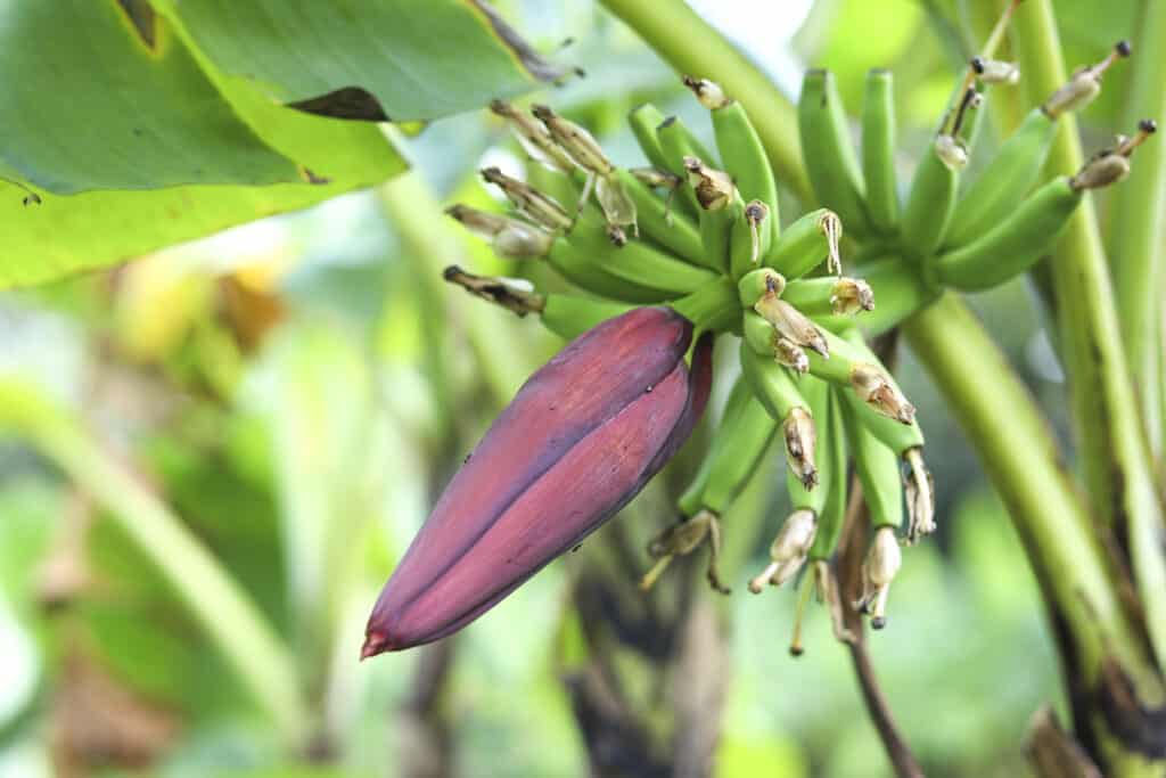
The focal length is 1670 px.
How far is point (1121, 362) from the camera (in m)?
0.934
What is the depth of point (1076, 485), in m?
0.942
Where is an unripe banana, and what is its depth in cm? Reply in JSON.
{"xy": [533, 302], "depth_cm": 82.0}
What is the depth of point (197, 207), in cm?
92.3
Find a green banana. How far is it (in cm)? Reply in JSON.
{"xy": [902, 449], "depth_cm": 75.9}
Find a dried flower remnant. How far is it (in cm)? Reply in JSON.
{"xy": [879, 575], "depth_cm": 75.9}
